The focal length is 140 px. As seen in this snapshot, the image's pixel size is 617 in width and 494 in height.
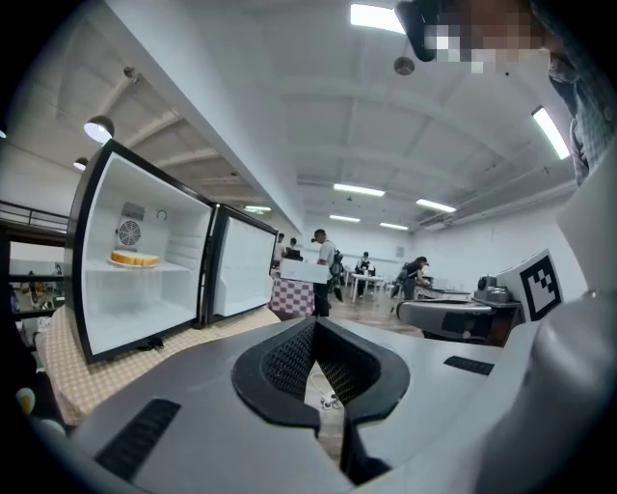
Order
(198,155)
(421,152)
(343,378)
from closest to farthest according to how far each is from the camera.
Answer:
1. (343,378)
2. (421,152)
3. (198,155)

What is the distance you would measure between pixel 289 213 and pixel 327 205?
185.0cm

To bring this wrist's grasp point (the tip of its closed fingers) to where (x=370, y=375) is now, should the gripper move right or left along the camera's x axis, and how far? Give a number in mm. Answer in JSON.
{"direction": "right", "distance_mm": 19}

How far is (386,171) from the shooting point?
10.976 feet

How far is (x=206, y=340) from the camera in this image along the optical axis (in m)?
0.384

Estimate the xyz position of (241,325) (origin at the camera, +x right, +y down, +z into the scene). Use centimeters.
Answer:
(-30.5, 34.5, 54.7)

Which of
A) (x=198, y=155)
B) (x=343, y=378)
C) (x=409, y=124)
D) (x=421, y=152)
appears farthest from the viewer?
(x=198, y=155)

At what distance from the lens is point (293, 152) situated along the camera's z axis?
3.291 metres

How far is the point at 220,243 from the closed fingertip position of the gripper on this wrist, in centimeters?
51.2

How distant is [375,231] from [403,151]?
3.168 m

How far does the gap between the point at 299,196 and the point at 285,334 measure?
5143 mm

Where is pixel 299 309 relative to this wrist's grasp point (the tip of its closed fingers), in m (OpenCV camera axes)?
(-0.167, 0.728, 1.588)

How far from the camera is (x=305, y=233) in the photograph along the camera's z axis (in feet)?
18.032

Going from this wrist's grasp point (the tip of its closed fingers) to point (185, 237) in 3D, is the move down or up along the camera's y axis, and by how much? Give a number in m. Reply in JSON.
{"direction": "up", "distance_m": 0.083}

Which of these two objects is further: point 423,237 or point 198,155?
point 423,237

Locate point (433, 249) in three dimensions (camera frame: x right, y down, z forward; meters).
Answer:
(4.587, 0.149, 4.619)

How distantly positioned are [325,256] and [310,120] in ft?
8.584

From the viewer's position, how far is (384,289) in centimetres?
476.1

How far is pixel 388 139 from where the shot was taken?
94.71 inches

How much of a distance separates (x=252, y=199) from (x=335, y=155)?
346.6 cm

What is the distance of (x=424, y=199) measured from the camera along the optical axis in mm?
3090

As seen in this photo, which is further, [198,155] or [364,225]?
[364,225]

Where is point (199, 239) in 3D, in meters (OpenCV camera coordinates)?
(-0.413, -0.021, 0.455)

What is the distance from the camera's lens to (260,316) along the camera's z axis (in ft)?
2.213

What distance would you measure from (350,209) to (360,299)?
3281 mm

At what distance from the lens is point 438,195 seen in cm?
360.5

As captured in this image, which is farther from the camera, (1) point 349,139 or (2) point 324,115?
(1) point 349,139
